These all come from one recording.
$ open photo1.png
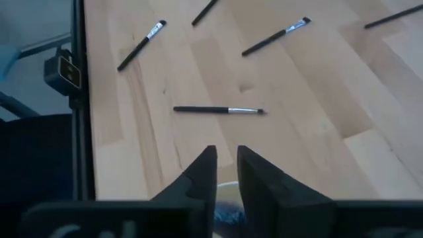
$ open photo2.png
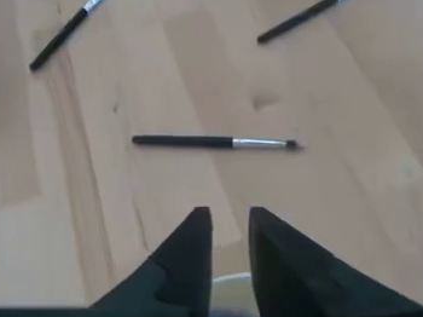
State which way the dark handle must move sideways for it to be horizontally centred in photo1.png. right
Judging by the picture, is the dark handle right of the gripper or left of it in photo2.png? left
